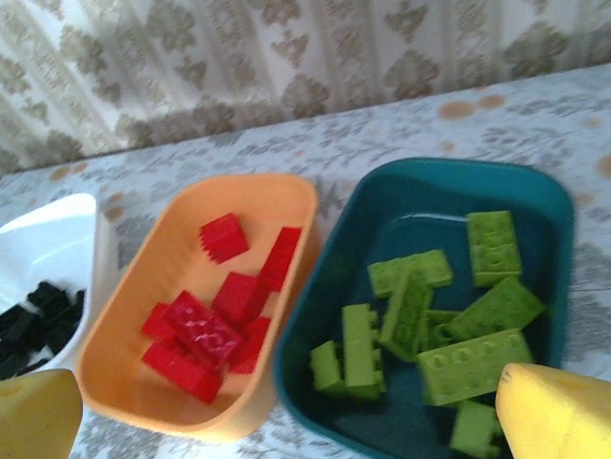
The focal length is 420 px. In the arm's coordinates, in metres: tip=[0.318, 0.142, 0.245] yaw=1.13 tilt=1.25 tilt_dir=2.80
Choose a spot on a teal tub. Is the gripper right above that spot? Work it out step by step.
Teal tub: pixel (421, 191)
Where the gripper would land: below the picture
Error right in the picture ≈ 0.075 m
Error up in the picture ≈ 0.255 m
Picture right, in the arm's axes = (cos(yaw), sin(yaw)) = (cos(1.13), sin(1.13)) = (0.427, 0.904)
Picture up, in the arm's axes = (-sin(yaw), cos(yaw)) = (-0.904, 0.427)
Move = error right * picture right + error up * picture up = 0.075 * (0.427, 0.904) + 0.255 * (-0.904, 0.427) = (-0.198, 0.177) m
Target = tip + move = (0.318, 0.142) + (-0.198, 0.177) = (0.120, 0.319) m
Distance to move = sqrt((-0.198)^2 + 0.177^2) = 0.266 m
Lined up (within 0.02 m)? 0.266 >= 0.02, so no
